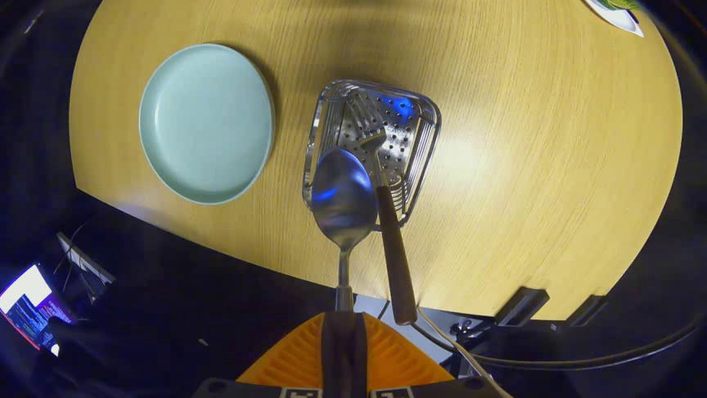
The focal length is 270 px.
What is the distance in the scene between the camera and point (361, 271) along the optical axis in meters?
0.30

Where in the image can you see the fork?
(381, 177)

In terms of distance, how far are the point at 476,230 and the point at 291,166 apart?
209 mm

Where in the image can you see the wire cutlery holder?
[419,124]

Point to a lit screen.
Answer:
(30, 301)

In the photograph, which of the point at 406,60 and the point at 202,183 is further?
the point at 202,183

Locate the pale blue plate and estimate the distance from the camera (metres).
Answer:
[206,122], 0.267 metres

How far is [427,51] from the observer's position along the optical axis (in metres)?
0.21

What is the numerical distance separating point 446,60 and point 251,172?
235 millimetres

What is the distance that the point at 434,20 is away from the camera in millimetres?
193

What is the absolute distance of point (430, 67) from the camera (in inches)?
8.40

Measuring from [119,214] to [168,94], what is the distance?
32.6cm

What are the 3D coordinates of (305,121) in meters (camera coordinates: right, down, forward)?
(-0.047, -0.089, 0.255)

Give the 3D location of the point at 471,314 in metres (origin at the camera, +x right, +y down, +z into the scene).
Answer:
(0.165, 0.180, 0.314)

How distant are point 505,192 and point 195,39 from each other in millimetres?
405

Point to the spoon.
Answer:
(343, 196)

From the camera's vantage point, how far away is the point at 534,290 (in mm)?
271

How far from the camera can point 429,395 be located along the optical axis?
0.06 meters

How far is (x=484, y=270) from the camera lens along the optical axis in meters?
0.28

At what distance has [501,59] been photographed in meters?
0.19

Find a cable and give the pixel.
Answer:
(488, 377)

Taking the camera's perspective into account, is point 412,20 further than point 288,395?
Yes

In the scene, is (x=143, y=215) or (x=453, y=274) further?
(x=143, y=215)
